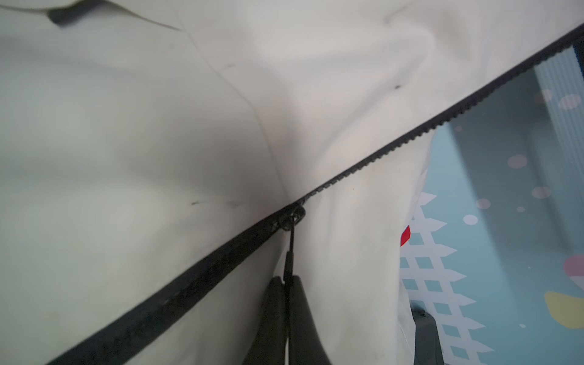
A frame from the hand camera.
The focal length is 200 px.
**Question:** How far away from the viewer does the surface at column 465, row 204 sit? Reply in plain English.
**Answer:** The depth of the surface at column 465, row 204 is 40.2 centimetres.

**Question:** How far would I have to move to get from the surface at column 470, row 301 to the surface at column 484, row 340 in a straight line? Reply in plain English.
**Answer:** The 3D distance between the surface at column 470, row 301 and the surface at column 484, row 340 comes to 10.2 centimetres.

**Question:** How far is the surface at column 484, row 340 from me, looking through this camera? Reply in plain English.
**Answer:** Looking through the camera, the surface at column 484, row 340 is about 46.9 centimetres away.

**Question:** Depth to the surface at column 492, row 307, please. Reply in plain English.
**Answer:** From the viewpoint of this photo, the surface at column 492, row 307 is 43.7 centimetres away.

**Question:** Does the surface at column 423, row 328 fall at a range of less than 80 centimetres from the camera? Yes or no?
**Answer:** yes

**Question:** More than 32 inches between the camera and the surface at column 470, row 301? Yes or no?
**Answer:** no

